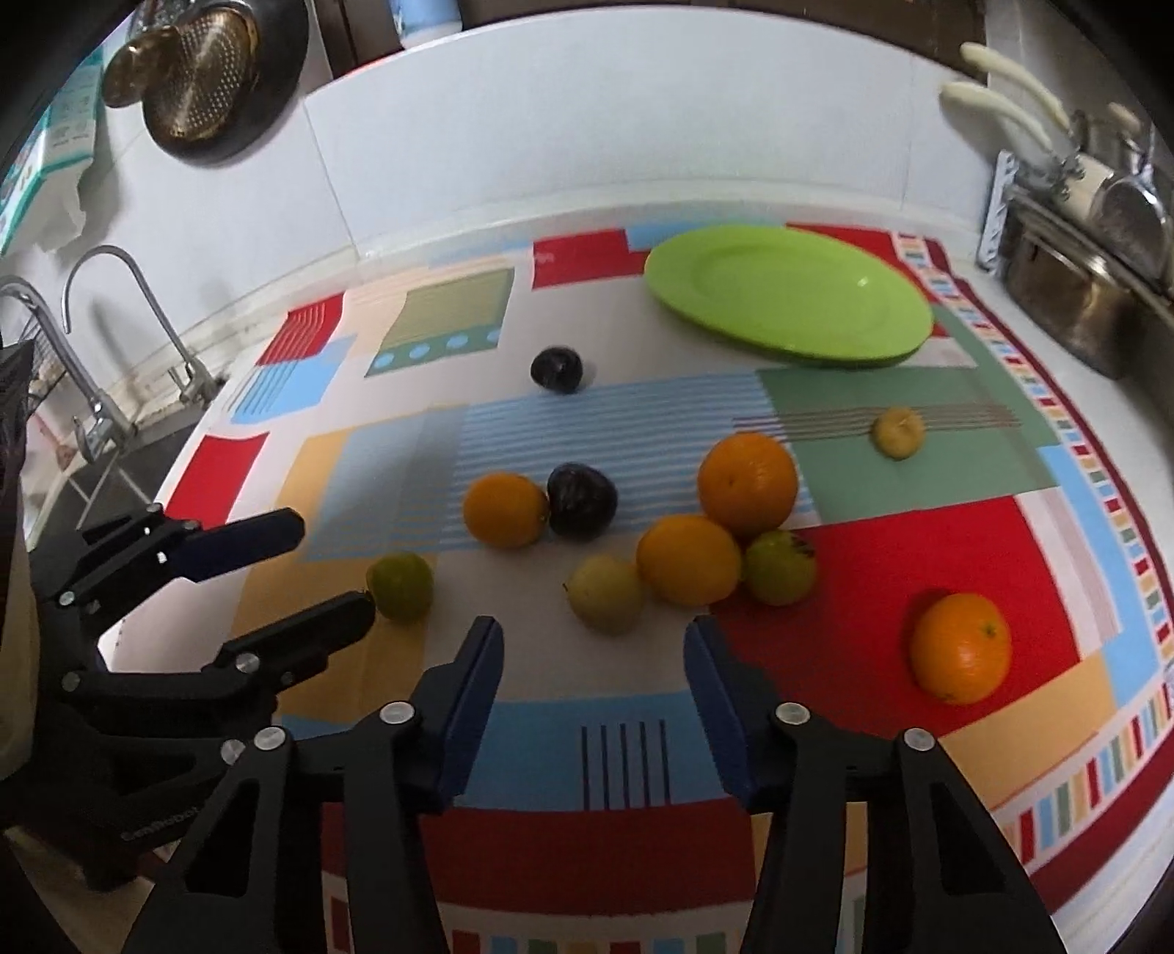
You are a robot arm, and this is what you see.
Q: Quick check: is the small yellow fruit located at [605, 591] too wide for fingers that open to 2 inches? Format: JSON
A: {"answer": false}
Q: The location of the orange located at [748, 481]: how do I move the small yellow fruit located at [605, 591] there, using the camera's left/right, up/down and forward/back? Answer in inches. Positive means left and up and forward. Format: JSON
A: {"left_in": -2.0, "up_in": 1.5, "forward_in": 0.3}
